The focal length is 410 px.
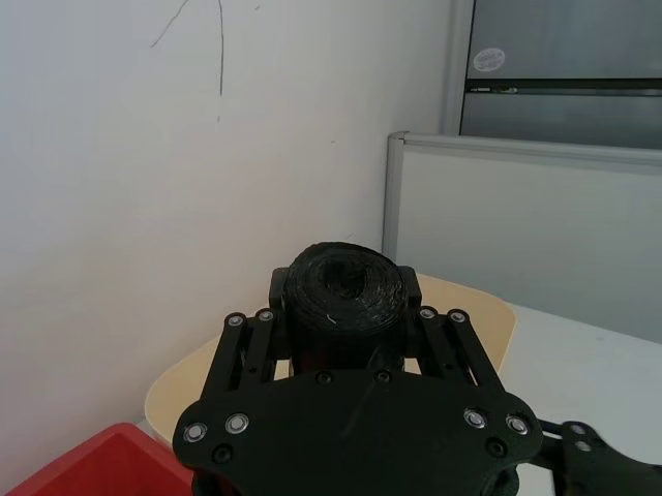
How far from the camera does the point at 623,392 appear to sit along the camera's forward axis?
547mm

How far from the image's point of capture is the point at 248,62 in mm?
435

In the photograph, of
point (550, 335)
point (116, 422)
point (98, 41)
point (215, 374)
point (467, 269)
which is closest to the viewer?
point (215, 374)

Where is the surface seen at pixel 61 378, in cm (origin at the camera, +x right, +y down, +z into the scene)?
(-22.2, 10.7, 33.3)

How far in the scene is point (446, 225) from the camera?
31.96 inches

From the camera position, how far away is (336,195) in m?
0.673

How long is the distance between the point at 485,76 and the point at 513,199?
14.04 inches

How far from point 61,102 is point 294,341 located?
26.7 centimetres

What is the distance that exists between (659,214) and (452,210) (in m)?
0.326

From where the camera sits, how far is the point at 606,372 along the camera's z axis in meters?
0.587

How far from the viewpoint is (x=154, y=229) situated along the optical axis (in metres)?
0.386

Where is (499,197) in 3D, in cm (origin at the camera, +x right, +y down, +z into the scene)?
(31.3, -9.6, 75.0)

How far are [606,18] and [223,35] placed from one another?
79.8 cm

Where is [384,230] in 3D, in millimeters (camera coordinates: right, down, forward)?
(117, -40, 879)

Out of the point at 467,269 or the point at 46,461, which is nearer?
the point at 46,461

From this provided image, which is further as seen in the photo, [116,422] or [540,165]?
[540,165]

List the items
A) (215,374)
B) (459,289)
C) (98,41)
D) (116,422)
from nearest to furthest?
(215,374)
(98,41)
(116,422)
(459,289)

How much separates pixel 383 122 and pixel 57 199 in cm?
57.3

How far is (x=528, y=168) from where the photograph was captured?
0.712 metres

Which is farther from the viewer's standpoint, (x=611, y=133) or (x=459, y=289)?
(x=611, y=133)

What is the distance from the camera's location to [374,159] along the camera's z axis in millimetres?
761

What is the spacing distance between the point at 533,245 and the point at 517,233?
0.035 metres

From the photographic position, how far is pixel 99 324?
356mm
